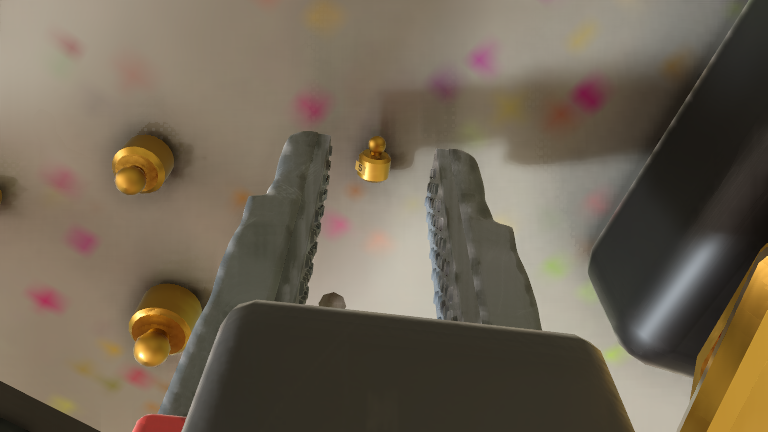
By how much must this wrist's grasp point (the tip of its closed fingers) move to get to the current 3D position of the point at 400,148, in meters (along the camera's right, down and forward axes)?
(0.006, -0.008, 0.020)

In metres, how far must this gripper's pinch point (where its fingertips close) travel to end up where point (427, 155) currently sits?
0.026

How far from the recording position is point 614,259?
0.180m

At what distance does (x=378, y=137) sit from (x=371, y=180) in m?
0.013

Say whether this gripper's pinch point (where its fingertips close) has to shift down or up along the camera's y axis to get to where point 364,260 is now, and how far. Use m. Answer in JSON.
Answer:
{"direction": "down", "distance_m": 0.027}

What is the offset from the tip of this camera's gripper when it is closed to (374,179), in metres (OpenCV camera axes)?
(-0.002, 0.002, 0.015)

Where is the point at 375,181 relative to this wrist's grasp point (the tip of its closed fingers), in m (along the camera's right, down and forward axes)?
(-0.001, 0.002, 0.015)

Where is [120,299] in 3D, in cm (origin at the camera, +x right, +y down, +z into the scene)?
(-9.2, 2.9, 21.8)

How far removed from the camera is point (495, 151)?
18.8 centimetres

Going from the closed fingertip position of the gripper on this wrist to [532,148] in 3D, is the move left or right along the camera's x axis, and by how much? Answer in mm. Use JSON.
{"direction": "right", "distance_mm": 46}

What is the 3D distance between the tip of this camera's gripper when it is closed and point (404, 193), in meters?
0.029

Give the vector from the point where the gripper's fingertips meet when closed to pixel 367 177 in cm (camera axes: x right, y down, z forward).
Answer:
(-0.4, 0.1, 1.5)

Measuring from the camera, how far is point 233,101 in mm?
181

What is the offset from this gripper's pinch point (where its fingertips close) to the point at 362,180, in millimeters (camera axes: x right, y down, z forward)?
(-6, 2, 25)

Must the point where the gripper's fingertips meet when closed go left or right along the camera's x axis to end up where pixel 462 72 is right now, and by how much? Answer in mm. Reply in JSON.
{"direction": "right", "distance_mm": 23}

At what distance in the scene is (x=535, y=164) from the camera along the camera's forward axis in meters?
0.190

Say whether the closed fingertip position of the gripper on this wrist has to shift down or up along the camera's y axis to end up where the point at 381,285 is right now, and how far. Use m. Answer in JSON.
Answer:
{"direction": "down", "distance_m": 0.036}

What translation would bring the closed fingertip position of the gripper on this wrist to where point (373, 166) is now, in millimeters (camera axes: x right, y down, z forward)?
(-2, -2, 12)
